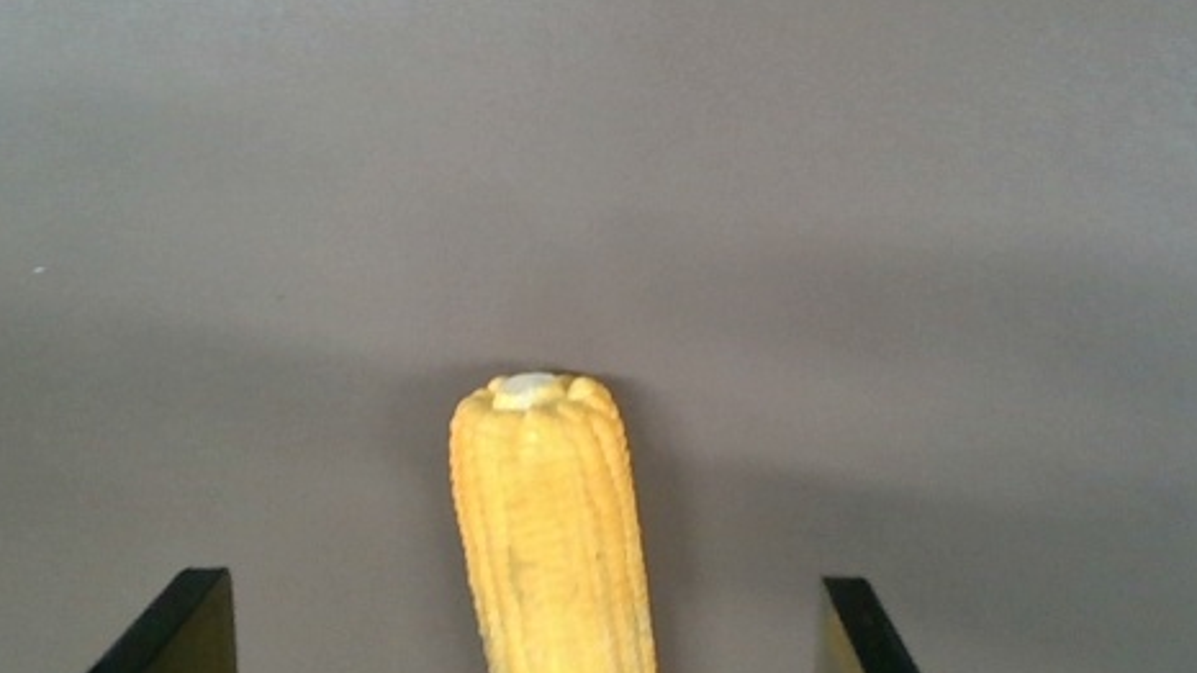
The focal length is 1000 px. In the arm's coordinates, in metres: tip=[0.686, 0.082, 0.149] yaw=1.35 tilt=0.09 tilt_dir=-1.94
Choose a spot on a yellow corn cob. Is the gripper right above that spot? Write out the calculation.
Yellow corn cob: pixel (538, 440)
Going straight down, the gripper lands at: (593, 409)
Error right in the image ≈ -0.014 m
Error up in the image ≈ -0.006 m
Image right, in the arm's axes = (cos(yaw), sin(yaw)) = (cos(1.35), sin(1.35)) = (0.219, 0.976)
Image up, in the arm's axes = (-sin(yaw), cos(yaw)) = (-0.976, 0.219)
Move = error right × image right + error up × image up = -0.014 × (0.219, 0.976) + (-0.006) × (-0.976, 0.219) = (0.003, -0.015) m
Target = tip + move = (0.686, 0.082) + (0.003, -0.015) = (0.689, 0.067) m
Length of the move = √(0.003² + (-0.015)²) = 0.015 m
Lined up (within 0.02 m)? 0.015 < 0.02, so yes
